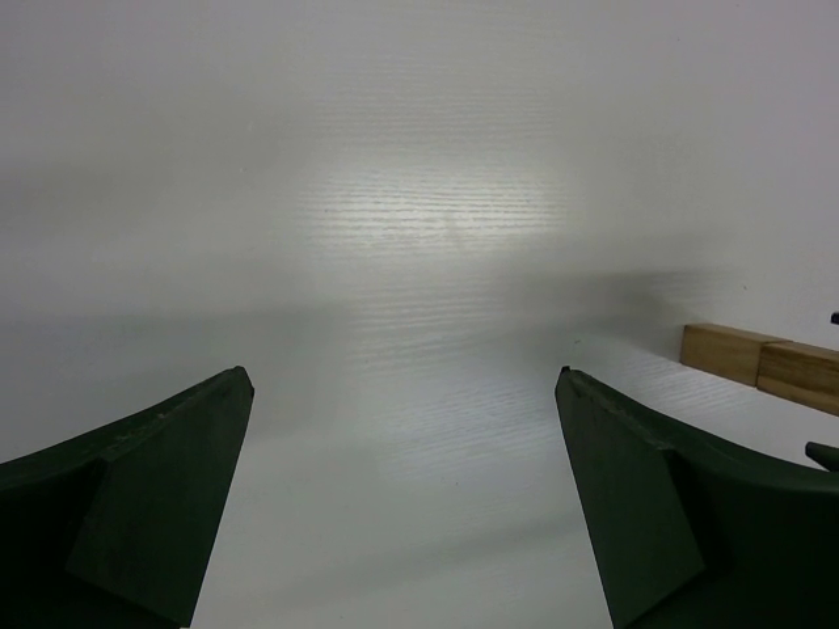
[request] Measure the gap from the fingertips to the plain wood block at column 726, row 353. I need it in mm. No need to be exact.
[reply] 277mm.
